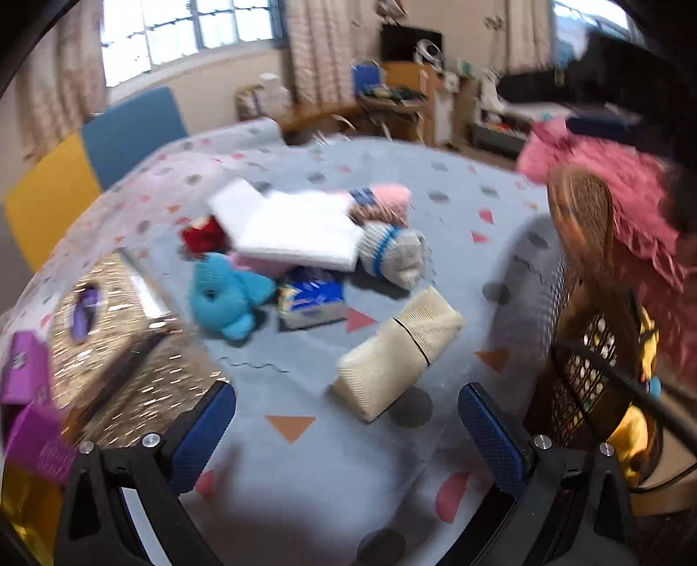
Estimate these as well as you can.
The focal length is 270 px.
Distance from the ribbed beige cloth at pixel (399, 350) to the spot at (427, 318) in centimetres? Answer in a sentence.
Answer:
Measured point to point, the spot at (427, 318) and the ribbed beige cloth at pixel (399, 350) are 3.7 cm apart.
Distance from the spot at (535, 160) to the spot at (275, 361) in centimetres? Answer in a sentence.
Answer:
Measured point to point, the spot at (275, 361) and the spot at (535, 160) are 105.3 cm apart.
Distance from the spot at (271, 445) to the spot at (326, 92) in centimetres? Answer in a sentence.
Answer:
Measured point to point, the spot at (326, 92) and the spot at (271, 445) are 159.1 cm apart.
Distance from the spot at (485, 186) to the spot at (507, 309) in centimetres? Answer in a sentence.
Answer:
Measured point to point, the spot at (507, 309) and the spot at (485, 186) are 28.9 cm apart.
